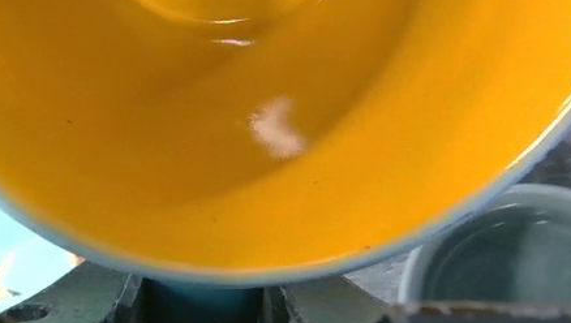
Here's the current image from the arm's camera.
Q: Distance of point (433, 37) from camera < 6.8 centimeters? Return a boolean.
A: False
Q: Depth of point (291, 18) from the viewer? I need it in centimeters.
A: I'd say 13.3 centimeters.
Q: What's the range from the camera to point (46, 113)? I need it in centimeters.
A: Approximately 8.5 centimeters.
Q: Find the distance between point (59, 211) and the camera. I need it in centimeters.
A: Approximately 7.0 centimeters.
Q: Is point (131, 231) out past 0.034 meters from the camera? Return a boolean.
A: True
